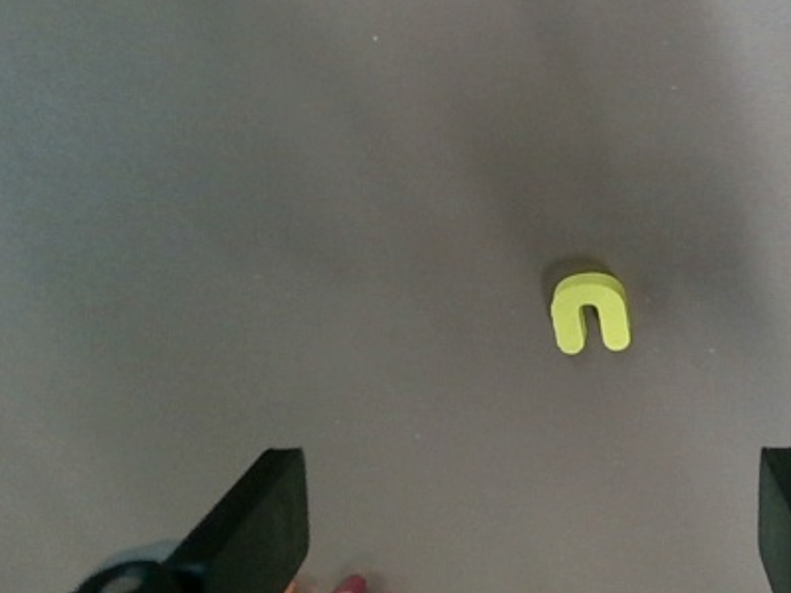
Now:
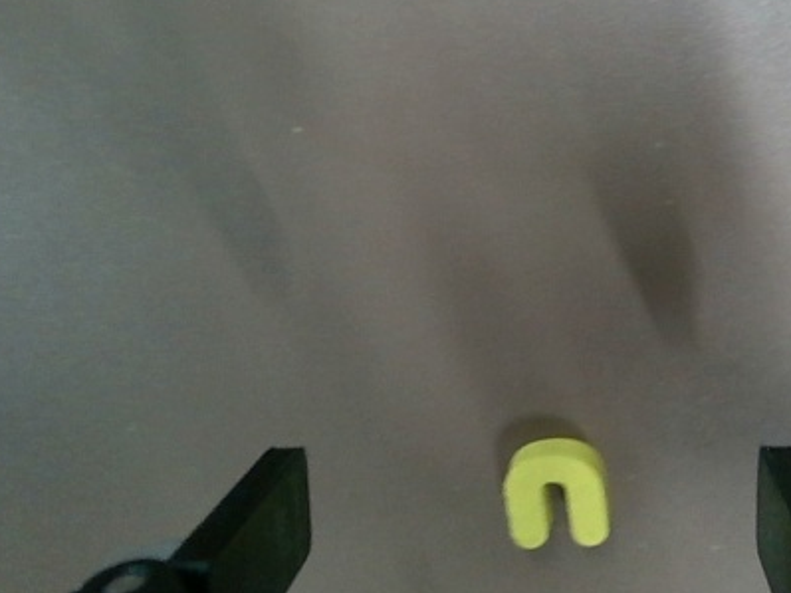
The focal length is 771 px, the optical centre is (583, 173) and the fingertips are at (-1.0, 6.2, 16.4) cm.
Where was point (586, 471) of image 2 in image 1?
[613, 296]
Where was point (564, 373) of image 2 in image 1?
[593, 223]
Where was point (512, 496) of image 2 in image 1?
[556, 316]
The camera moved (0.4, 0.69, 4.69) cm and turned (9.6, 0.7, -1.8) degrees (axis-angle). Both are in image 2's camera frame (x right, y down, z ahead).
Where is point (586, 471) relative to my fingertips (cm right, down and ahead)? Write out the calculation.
Same point in image 1: (613, 296)
Lens distortion: small
With the camera's turn undone = (613, 296) rotated by (-9.6, -0.7, 1.8) degrees = (598, 434)
Disparity in y = 434 - 471 = -37 px
Pixels from centre = 434 - 173 = 261 px
Depth = (focal length * move down - pixels from centre * move ahead) / disparity = (771 * 0.69 - 261 * 4.69) / (-37) = (531.99 - 1224.09) / (-37) = -692.1 / (-37) = 18.7 cm
Right of the camera = (x - centre x) * depth / focal length = (586 - 583) * 18.7 / 771 = 0.1 cm
Down from the camera = (y - centre y) * depth / focal length = (471 - 173) * 18.7 / 771 = 7.2 cm
From the fingertips = (right, down, depth) - fingertips = (0.1, 7.2, 18.7) - (-1.0, 6.2, 16.4) = (1.1, 1.0, 2.3) cm
Between the fingers? no
